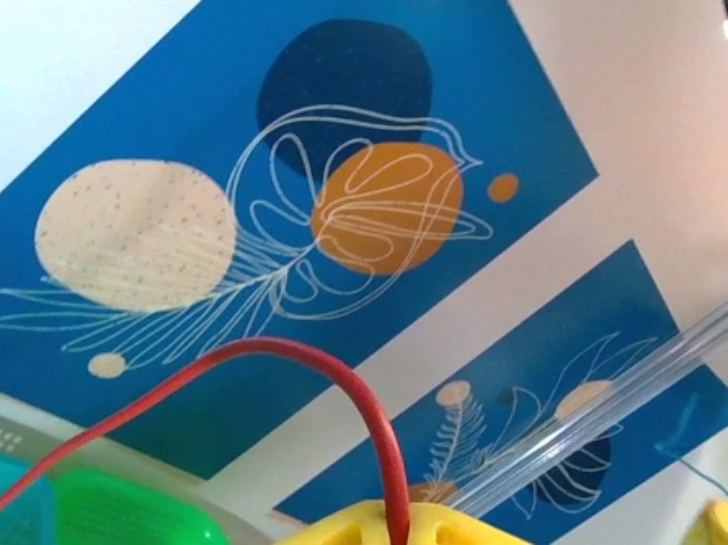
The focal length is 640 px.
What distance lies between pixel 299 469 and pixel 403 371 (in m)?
0.207

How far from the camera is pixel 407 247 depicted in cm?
69.7

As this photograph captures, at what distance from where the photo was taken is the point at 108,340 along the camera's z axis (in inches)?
25.63

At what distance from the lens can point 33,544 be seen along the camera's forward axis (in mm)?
597

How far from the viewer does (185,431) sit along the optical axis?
0.762 metres

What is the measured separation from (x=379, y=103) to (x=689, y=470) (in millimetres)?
688

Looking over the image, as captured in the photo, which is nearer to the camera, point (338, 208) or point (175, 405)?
point (338, 208)

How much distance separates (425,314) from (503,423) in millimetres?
294

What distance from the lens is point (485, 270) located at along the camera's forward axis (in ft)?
2.469

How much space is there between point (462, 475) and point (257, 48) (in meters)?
0.738

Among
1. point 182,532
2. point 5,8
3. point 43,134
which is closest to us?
point 5,8

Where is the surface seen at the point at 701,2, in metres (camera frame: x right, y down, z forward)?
(0.333, -0.267, 0.626)

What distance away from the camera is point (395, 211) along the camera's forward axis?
0.664m

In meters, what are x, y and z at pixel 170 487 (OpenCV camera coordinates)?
(-0.245, 0.272, 0.811)

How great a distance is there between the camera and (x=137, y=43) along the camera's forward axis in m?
0.499

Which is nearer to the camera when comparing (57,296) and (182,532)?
(57,296)

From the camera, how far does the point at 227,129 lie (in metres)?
0.560

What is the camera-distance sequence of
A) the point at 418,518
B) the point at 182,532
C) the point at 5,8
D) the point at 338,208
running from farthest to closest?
the point at 182,532
the point at 338,208
the point at 5,8
the point at 418,518

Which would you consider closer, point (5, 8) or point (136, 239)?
point (5, 8)

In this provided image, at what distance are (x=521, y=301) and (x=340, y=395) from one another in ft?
0.846

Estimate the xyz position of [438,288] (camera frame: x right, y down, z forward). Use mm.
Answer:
(87, 18, 747)

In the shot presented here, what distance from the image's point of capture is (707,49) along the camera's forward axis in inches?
26.04

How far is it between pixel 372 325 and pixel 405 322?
4.2 cm
